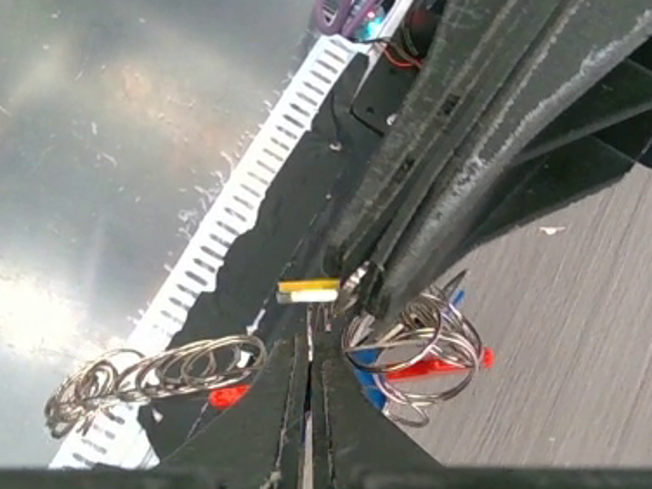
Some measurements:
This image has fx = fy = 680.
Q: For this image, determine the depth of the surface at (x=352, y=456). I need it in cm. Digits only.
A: 8.3
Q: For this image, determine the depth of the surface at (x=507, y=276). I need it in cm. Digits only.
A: 54.0
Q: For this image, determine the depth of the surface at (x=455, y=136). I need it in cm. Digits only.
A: 11.9
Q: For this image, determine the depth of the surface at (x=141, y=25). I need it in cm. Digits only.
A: 51.2
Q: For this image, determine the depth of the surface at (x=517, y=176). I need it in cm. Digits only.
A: 15.0
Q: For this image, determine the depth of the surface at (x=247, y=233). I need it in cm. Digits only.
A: 49.6
